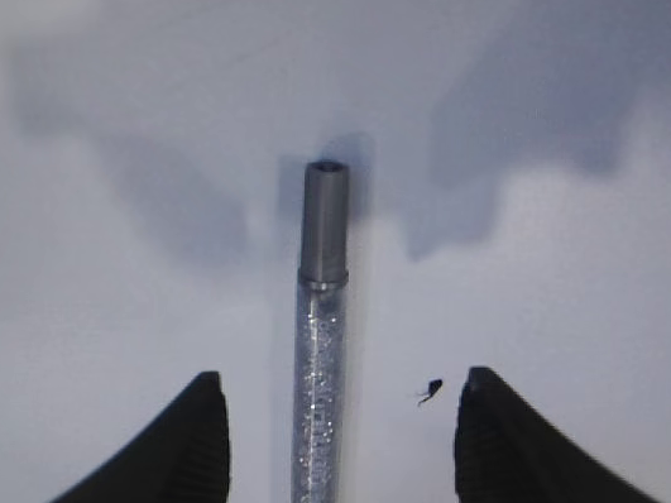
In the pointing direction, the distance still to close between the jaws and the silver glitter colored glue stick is 4.8 centimeters.
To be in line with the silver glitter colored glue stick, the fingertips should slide 0.4 centimeters left.
